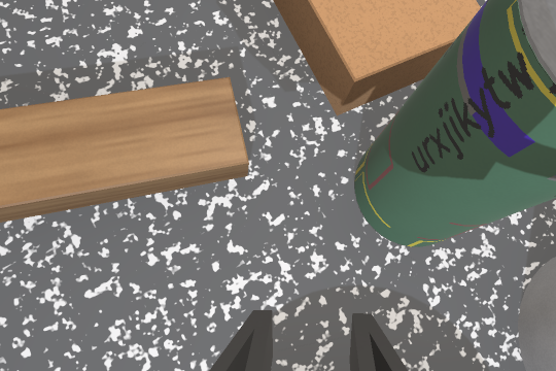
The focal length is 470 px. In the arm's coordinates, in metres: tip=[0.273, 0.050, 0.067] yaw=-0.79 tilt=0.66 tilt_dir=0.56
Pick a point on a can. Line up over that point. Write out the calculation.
Can: pixel (507, 120)
Spot straight below the gripper: (276, 329)
Error right in the picture ≈ 0.037 m
Error up in the picture ≈ 0.046 m
Picture right, in the arm's axes = (cos(yaw), sin(yaw)) = (cos(-0.79), sin(-0.79)) = (0.704, -0.710)
Picture up, in the arm's axes = (-sin(yaw), cos(yaw)) = (0.710, 0.704)
Move = error right × picture right + error up × picture up = 0.037 × (0.704, -0.710) + 0.046 × (0.710, 0.704) = (0.059, 0.006) m
Goal = tip + move = (0.273, 0.050) + (0.059, 0.006) = (0.332, 0.056) m
Distance to move = √(0.059² + 0.006²) = 0.059 m
Lined up to begin with (within 0.02 m)? 0.059 ≥ 0.02, so no
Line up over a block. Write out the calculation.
Block: pixel (106, 148)
Spot straight below the gripper: (276, 329)
Error right in the picture ≈ -0.070 m
Error up in the picture ≈ 0.064 m
Picture right, in the arm's axes = (cos(yaw), sin(yaw)) = (cos(-0.79), sin(-0.79)) = (0.704, -0.710)
Picture up, in the arm's axes = (-sin(yaw), cos(yaw)) = (0.710, 0.704)
Move = error right × picture right + error up × picture up = -0.070 × (0.704, -0.710) + 0.064 × (0.710, 0.704) = (-0.004, 0.095) m
Goal = tip + move = (0.273, 0.050) + (-0.004, 0.095) = (0.269, 0.145) m
Distance to move = √((-0.004)² + 0.095²) = 0.095 m
Lined up to begin with (within 0.02 m)? 0.095 ≥ 0.02, so no
